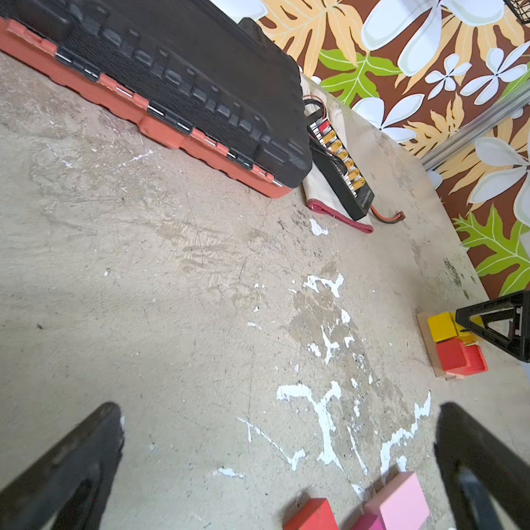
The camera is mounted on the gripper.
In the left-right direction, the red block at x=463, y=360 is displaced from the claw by 21.6 centimeters to the right.
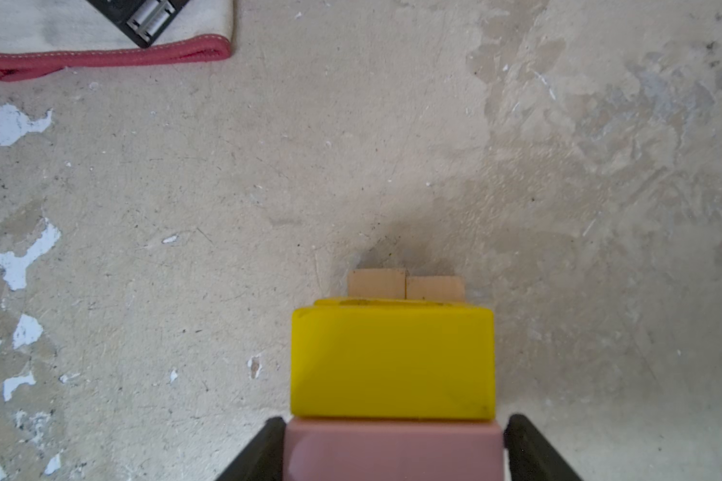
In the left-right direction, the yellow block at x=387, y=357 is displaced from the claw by 0.1 centimeters to the left.
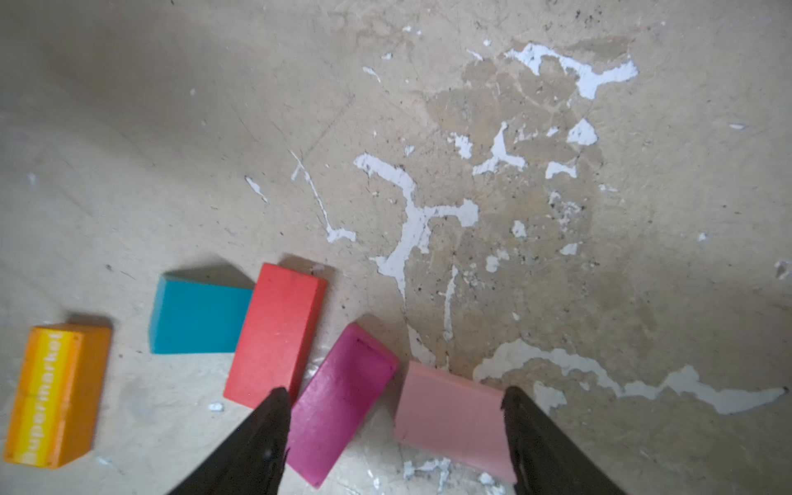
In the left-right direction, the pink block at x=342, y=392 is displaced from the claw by 2.2 centimeters to the left.
